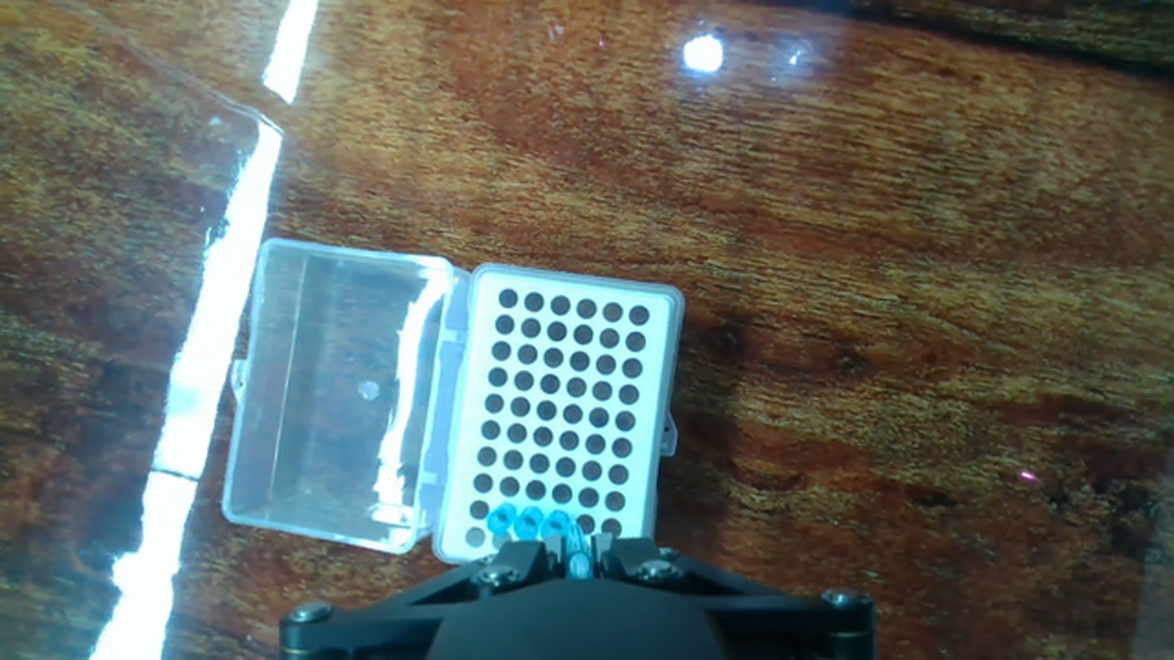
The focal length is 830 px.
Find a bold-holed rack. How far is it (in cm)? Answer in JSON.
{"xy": [558, 420], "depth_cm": 32.4}
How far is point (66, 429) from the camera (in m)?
0.39
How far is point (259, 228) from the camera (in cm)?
39.1
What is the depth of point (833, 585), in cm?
37.3
